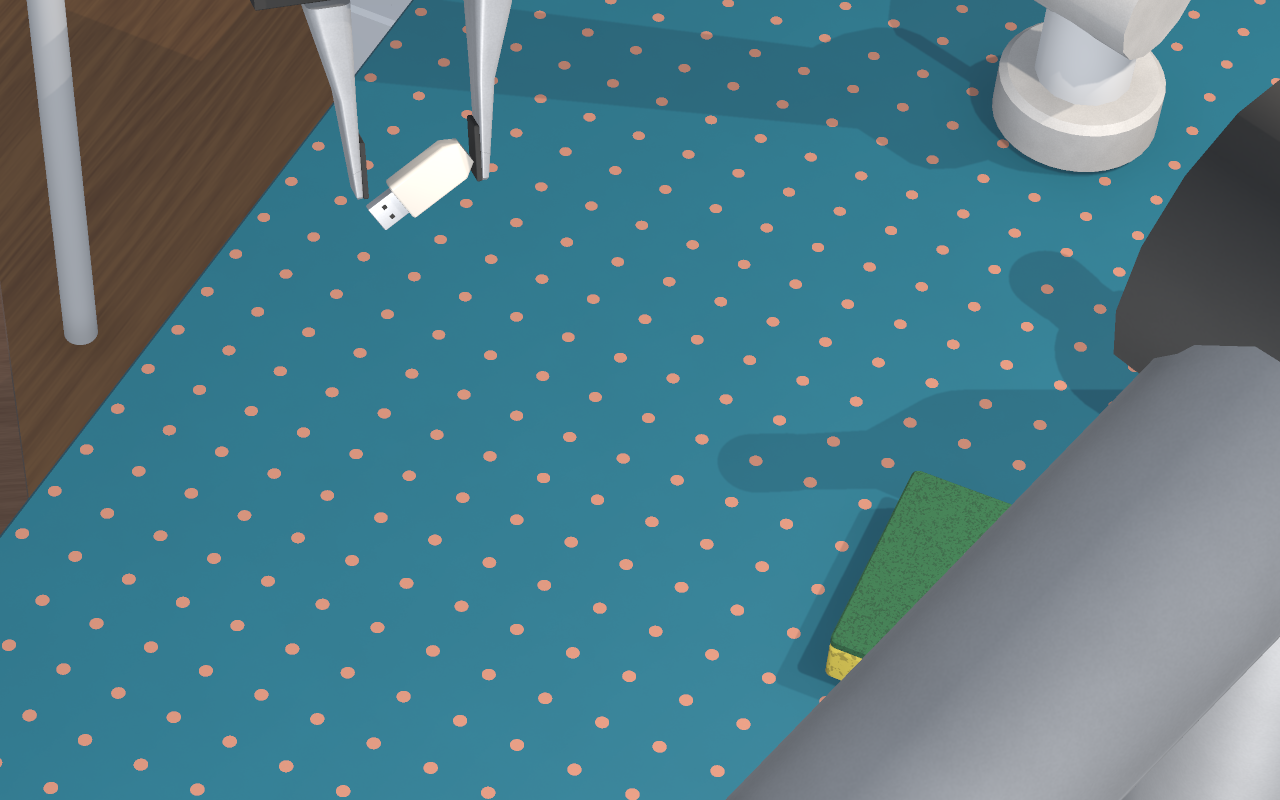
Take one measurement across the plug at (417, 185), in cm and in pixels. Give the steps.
Physical size ≈ 4.4 cm
Edges: (375, 218), (464, 150)
Size in pixels = √((464 − 375)² + (218 − 150)²) = 112 px
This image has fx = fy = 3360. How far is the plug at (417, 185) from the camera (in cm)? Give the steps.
Depth = focal length × physical size ÷ size in pixels = 3360 × 4.4 ÷ 112 = 132.0 cm
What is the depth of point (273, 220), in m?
1.738
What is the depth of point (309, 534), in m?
1.607
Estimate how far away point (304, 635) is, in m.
1.569
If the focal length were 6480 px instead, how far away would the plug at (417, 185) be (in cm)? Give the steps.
Depth = focal length × physical size ÷ size in pixels = 6480 × 4.4 ÷ 112 = 254.6 cm
